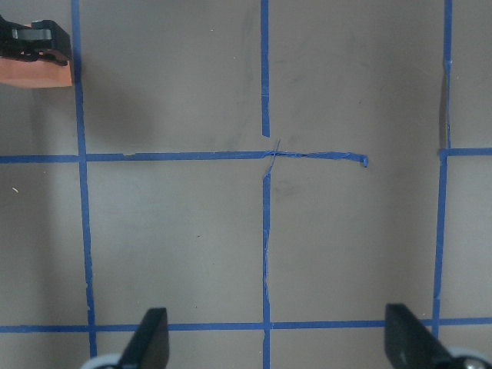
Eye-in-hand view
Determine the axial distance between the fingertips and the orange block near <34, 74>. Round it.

Approx. 10 in.

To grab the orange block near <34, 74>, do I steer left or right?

Going by the photo, left.

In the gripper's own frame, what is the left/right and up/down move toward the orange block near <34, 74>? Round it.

It's 10 in to the left and 6 in up.

